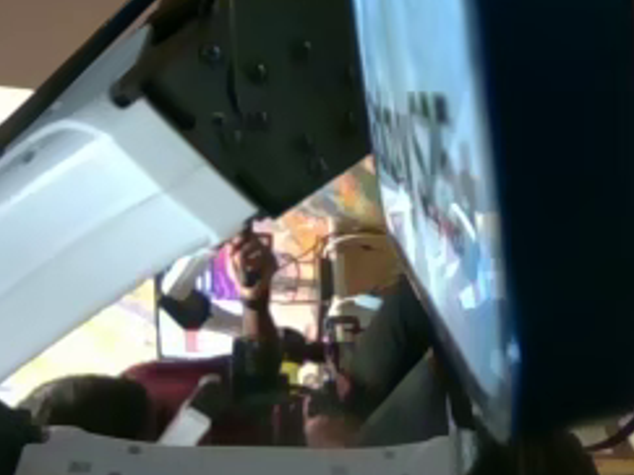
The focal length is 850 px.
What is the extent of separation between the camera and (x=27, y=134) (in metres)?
0.276

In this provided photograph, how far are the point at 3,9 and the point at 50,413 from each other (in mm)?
544

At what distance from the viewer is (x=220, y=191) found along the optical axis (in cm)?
26.2

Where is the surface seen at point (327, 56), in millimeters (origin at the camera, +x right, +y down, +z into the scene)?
(4, -49, 235)

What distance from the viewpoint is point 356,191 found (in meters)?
2.778

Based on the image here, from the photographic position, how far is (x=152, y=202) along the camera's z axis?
0.877ft

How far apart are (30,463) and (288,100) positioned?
21.2 centimetres

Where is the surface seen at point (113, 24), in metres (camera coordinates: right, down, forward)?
(-0.060, -0.065, 0.277)

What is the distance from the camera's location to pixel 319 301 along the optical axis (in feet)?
8.155

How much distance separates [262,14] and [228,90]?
2.5cm

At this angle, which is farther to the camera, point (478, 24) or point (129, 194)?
point (129, 194)

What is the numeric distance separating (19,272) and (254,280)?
6.497 ft

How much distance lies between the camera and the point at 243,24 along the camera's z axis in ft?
0.756

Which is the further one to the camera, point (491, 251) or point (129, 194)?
point (129, 194)

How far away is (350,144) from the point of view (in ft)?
0.817

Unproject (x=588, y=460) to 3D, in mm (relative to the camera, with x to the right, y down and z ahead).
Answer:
(137, 114, 413)

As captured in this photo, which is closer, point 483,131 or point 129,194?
point 483,131

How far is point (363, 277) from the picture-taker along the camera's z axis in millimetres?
2474

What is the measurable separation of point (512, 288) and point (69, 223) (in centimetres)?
25.0

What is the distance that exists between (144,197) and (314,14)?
0.077 meters

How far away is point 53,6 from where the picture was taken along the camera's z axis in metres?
0.845
